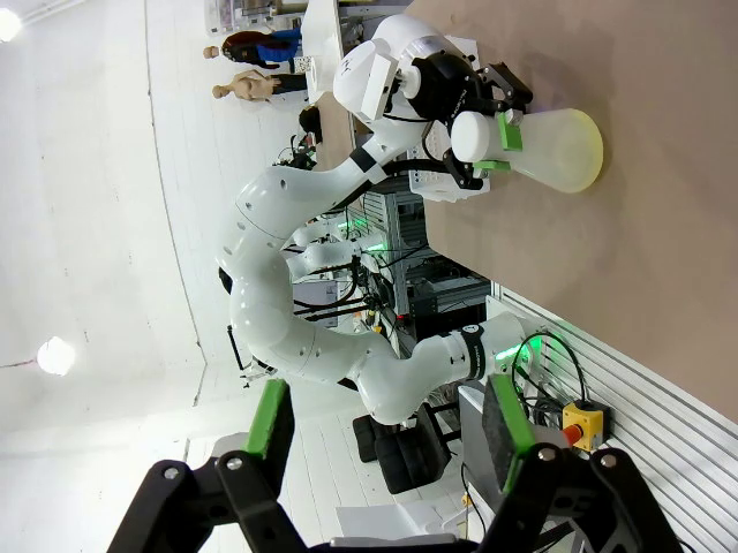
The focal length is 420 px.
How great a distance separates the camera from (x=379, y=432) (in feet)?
9.63

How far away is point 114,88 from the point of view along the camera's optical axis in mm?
3073

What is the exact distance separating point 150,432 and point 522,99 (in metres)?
3.87

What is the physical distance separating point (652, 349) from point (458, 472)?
105.69 inches

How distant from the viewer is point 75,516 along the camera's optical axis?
89.53 inches

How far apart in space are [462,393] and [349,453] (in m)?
2.22

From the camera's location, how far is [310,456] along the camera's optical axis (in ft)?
10.07

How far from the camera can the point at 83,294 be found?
11.433ft

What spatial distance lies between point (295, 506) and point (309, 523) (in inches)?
7.29

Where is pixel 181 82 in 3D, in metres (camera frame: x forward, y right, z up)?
(3.262, -1.757, 1.841)

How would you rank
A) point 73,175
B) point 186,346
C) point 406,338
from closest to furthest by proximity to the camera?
point 406,338
point 73,175
point 186,346

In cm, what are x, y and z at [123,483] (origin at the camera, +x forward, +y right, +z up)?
(266.1, -199.8, -162.3)

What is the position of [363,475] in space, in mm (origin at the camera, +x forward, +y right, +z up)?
(2894, -63, -1449)

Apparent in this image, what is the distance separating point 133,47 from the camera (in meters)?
3.01

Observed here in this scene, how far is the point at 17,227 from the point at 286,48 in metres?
3.18

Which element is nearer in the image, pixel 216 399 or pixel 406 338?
pixel 406 338

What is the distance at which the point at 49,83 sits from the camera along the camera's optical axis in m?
2.83

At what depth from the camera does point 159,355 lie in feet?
12.79

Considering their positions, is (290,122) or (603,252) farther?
(290,122)

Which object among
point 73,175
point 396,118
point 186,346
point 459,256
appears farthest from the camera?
point 186,346

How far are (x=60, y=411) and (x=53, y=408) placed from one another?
14.8 centimetres

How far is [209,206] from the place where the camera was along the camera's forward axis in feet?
12.02

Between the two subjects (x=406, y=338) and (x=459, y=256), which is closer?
(x=459, y=256)
